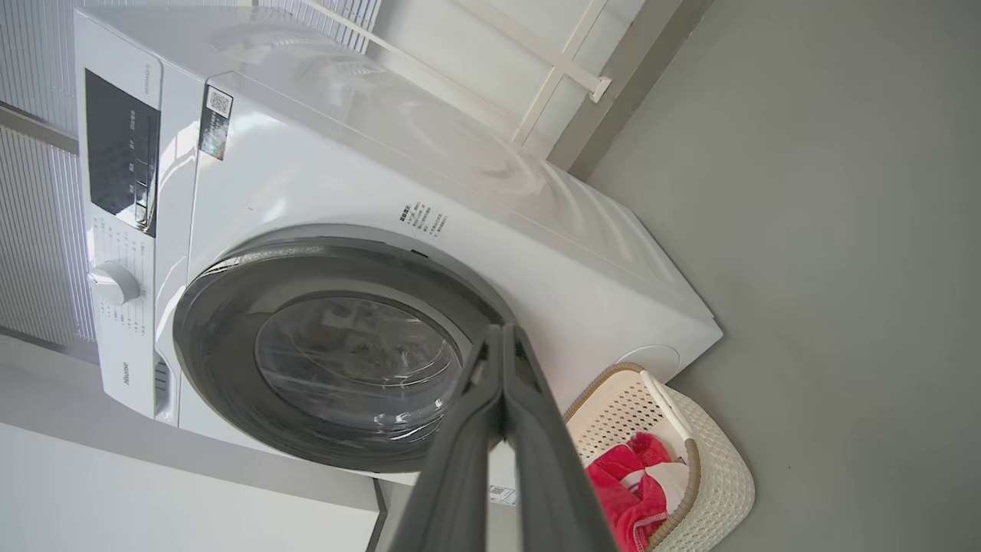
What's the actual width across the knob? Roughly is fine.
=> Just about 49 millimetres.
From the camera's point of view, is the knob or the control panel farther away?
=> Looks like the knob.
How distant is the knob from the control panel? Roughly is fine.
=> Roughly 167 millimetres.
